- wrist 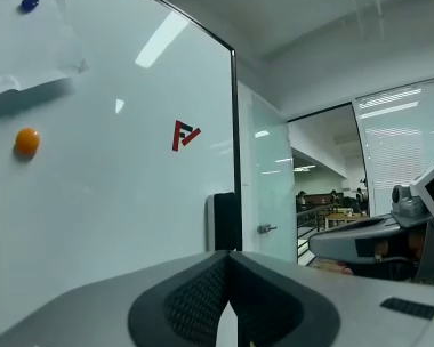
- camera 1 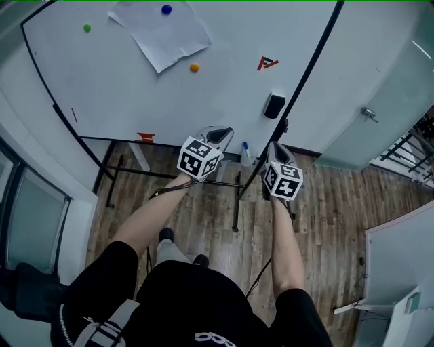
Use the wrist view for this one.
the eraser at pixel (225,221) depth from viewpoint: 0.33 m
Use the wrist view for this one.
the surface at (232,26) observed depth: 1.89 m
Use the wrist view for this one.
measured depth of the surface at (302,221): 2.80 m
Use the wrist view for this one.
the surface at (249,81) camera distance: 2.11 m
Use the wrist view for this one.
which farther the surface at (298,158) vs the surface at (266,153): The surface at (298,158)
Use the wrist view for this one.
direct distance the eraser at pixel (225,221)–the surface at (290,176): 2.14 m
